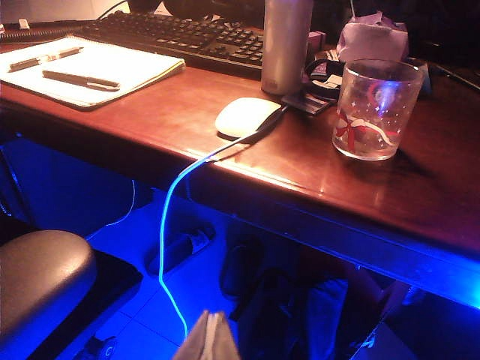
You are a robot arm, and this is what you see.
Robot, how far are your fingertips from the cup located at x=379, y=91 in inches?
12.3 inches.

